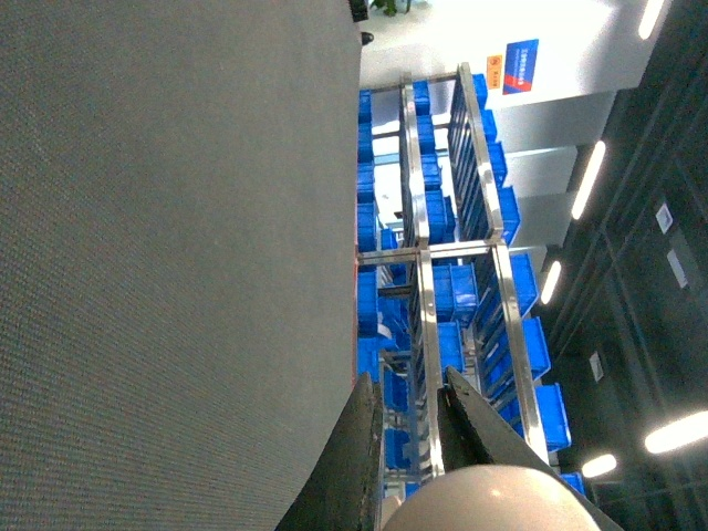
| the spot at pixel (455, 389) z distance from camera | 8.9 centimeters |
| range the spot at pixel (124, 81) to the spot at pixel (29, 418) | 16.6 centimeters |
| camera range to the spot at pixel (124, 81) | 22.6 centimeters |
